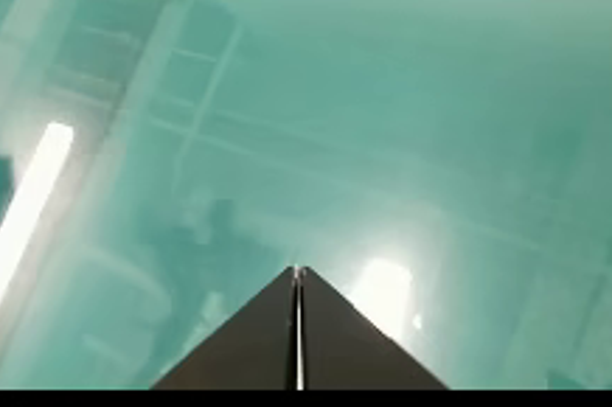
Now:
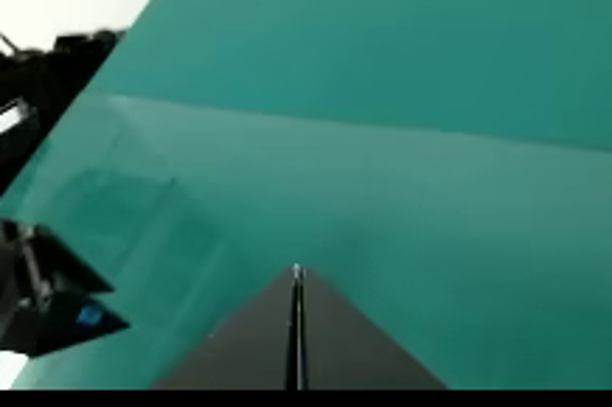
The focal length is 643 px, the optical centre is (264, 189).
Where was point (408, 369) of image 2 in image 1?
on the gripper
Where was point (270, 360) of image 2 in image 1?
on the gripper
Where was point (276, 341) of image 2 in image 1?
on the gripper
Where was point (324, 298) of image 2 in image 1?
on the gripper
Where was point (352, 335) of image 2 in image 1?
on the gripper
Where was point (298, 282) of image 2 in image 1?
on the gripper
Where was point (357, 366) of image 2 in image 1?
on the gripper
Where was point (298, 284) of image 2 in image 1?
on the gripper
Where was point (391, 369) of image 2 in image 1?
on the gripper
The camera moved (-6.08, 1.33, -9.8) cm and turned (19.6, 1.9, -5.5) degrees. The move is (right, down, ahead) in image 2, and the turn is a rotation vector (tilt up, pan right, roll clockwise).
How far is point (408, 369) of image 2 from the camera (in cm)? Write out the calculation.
In image 1: it moves with the camera, so can't triangulate
Estimated depth ≈ 10.9 cm
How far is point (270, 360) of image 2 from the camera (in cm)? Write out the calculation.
In image 1: it moves with the camera, so can't triangulate
Estimated depth ≈ 11.6 cm
